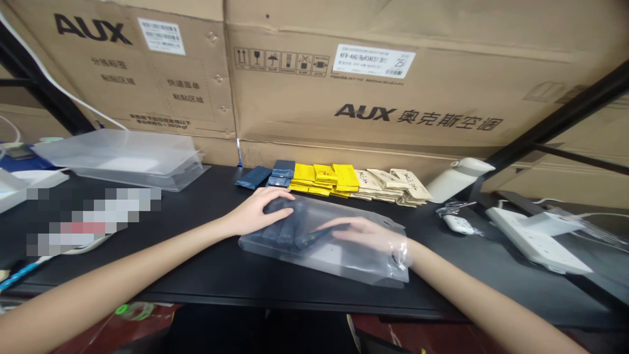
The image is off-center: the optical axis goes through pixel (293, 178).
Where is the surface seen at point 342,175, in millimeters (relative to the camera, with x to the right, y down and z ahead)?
(131, -9, 416)

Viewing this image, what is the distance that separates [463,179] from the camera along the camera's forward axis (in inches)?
16.11

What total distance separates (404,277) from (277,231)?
0.188 meters

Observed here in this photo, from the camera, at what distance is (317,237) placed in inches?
9.72

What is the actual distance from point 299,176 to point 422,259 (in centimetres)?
29.8

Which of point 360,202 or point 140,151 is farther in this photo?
point 360,202

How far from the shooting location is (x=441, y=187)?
1.452ft

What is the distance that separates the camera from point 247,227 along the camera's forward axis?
0.755ft

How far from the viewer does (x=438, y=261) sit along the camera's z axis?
22.4cm

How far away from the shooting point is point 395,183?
37.5 centimetres

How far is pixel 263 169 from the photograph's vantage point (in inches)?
17.92

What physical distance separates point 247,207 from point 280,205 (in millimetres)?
73

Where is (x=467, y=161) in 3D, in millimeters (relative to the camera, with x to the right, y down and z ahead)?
(431, -52, 385)

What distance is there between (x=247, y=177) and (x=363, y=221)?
11.82 inches

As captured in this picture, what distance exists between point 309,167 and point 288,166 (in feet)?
0.232

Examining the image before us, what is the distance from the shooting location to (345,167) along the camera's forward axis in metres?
0.441

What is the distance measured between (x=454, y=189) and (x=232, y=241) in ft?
1.910

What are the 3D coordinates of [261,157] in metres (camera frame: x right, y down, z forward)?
(-0.099, -0.082, 0.472)

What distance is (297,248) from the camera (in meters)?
0.225
